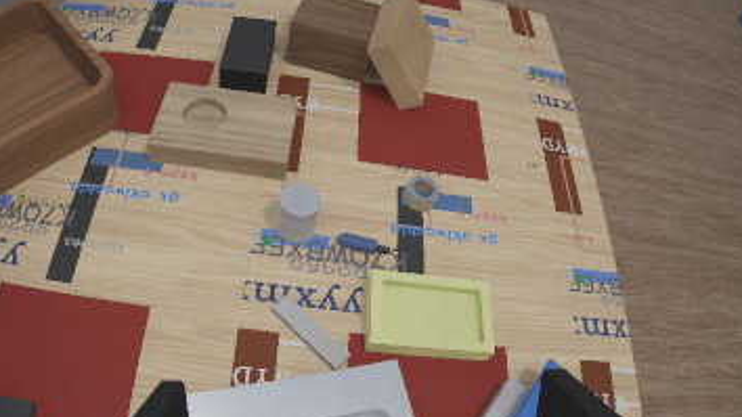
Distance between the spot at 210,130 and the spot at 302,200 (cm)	10.5
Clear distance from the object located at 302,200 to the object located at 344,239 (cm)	1.8
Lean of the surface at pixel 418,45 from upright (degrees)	37
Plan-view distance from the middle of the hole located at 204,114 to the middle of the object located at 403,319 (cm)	24.2
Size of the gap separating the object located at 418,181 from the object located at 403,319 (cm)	6.9
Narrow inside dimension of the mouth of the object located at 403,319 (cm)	4.2
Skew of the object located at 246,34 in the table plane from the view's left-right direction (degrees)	90
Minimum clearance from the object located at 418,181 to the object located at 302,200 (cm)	7.9
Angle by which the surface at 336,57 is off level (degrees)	90
